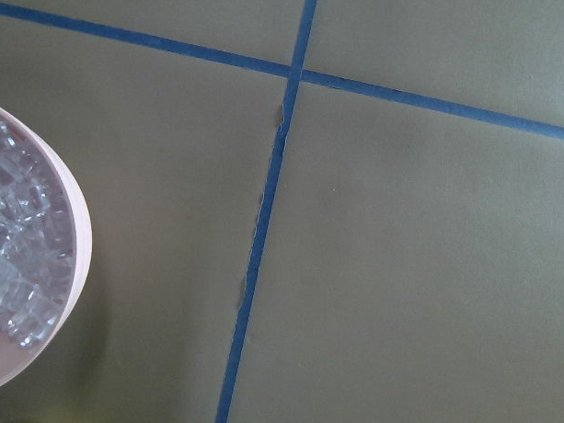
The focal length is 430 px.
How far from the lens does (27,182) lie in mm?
300

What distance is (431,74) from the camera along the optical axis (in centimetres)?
36.7

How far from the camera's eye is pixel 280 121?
363 millimetres

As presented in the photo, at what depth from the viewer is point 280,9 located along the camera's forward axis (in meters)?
0.362

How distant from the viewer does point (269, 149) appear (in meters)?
0.363

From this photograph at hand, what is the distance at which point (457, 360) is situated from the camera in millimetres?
371

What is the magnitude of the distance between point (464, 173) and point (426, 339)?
0.488 feet

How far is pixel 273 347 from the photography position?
365 mm

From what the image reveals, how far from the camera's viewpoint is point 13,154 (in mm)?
298

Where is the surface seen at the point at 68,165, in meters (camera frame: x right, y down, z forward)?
(-0.178, -0.039, 0.357)

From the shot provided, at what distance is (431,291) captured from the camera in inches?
14.56

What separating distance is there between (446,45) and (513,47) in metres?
0.060

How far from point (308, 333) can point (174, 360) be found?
116mm

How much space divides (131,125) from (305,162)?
0.150 meters

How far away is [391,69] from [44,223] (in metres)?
0.300

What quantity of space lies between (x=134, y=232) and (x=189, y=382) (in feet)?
0.446

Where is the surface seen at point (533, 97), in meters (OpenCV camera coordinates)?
(0.220, -0.100, 0.370)

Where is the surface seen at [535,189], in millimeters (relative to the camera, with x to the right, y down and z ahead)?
(222, -19, 372)
